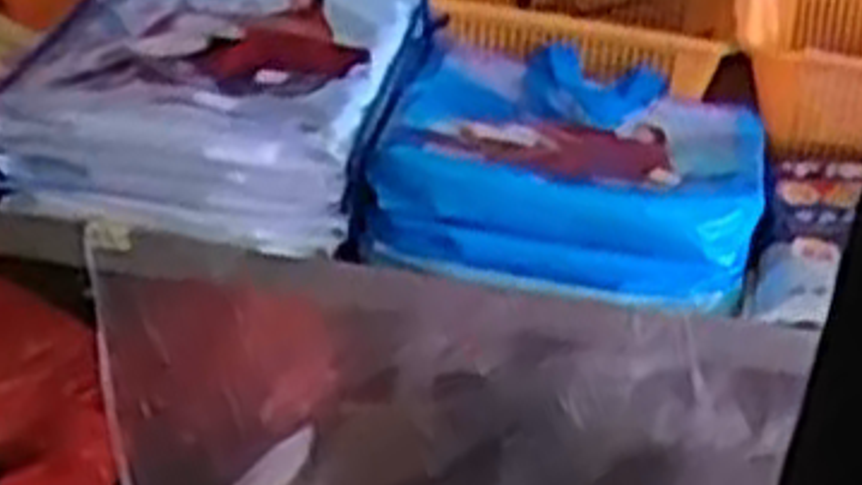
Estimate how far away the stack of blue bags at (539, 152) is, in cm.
135.9
